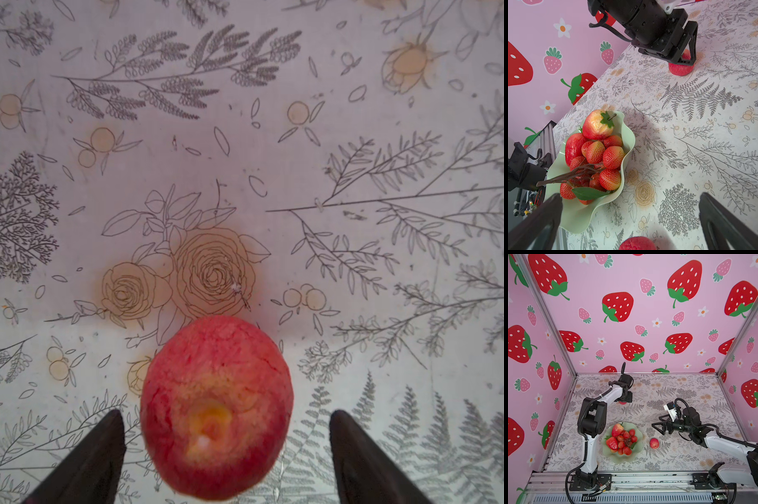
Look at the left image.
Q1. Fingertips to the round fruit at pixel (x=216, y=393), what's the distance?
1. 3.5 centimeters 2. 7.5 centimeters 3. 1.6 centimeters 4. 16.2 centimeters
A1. 3.

